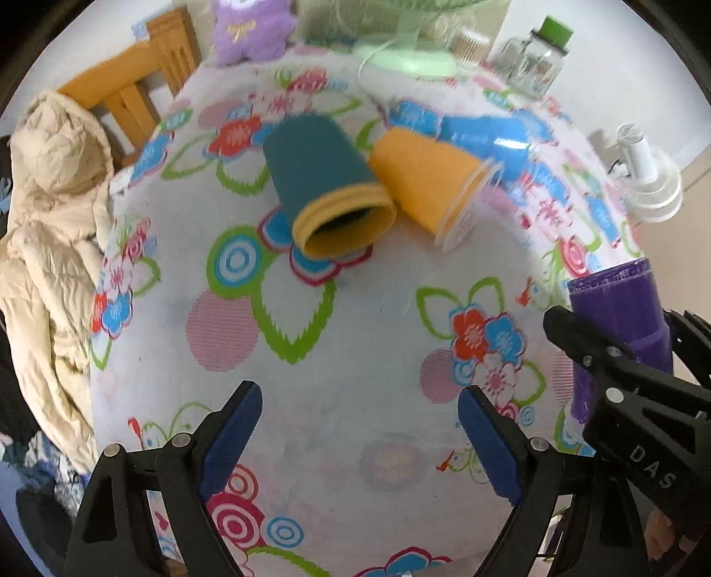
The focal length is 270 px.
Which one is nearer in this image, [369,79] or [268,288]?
[268,288]

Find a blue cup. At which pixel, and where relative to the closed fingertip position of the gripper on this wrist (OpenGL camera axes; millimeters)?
[485, 136], offset (106, 178, -46)

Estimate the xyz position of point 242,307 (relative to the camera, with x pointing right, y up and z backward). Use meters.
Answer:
(-0.080, 0.001, -0.179)

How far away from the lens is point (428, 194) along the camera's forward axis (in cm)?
15.5

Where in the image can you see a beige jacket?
[49,249]

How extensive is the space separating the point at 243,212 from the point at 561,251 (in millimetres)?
301

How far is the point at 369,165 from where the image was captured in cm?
17.8

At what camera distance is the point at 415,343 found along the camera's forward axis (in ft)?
0.60

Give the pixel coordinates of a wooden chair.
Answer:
[132,83]

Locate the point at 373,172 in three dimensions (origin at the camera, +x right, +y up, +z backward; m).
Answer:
(0.010, 0.089, -0.162)

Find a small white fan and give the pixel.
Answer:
[644, 172]

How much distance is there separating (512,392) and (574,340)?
10.0 centimetres

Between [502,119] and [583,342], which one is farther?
[502,119]

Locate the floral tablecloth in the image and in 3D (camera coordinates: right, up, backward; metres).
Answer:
[338, 355], at (-0.013, -0.030, -0.177)

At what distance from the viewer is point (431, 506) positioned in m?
0.15

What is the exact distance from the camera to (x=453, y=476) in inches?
6.31

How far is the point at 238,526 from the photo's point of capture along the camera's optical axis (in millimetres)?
137

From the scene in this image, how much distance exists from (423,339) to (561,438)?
164 mm

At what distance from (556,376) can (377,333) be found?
0.16 metres

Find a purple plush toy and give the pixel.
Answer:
(249, 30)

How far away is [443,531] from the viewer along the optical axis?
147mm

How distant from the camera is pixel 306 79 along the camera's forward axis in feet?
0.84

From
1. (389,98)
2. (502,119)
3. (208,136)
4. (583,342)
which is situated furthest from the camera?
(389,98)
